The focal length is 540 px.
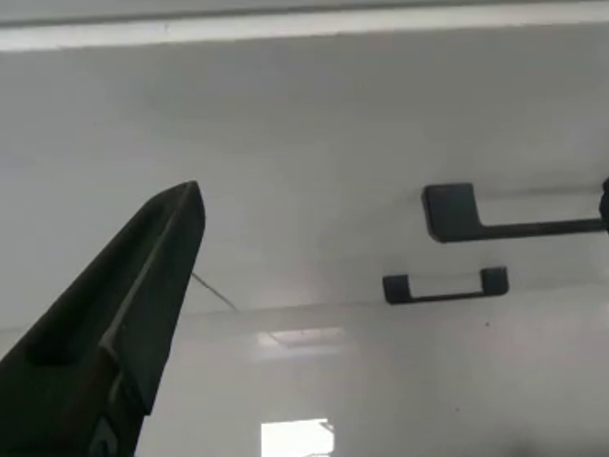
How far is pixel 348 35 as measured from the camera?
0.420ft

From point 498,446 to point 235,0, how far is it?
620 millimetres

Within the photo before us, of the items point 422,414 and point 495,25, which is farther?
point 422,414

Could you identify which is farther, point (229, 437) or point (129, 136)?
point (229, 437)

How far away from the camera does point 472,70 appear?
14.1 cm

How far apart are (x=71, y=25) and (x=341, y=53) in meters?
0.063

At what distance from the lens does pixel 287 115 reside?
161mm

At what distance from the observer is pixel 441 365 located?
64.4 cm

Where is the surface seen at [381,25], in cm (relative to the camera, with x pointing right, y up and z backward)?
(1.8, 4.8, -12.6)

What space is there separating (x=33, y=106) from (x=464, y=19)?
0.384 ft

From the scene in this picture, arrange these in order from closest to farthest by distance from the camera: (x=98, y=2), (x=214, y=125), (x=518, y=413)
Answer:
(x=98, y=2) < (x=214, y=125) < (x=518, y=413)

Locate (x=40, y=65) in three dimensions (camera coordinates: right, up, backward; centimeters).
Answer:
(-6.3, 4.0, -13.7)

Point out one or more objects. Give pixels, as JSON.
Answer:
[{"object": "handle", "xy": [535, 230]}]

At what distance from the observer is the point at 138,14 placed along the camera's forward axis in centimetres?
12.7

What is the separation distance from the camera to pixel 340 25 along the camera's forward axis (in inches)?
4.99

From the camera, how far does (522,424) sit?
0.613 meters

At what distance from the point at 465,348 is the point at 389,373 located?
0.098m

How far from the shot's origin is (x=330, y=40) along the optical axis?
0.426 ft
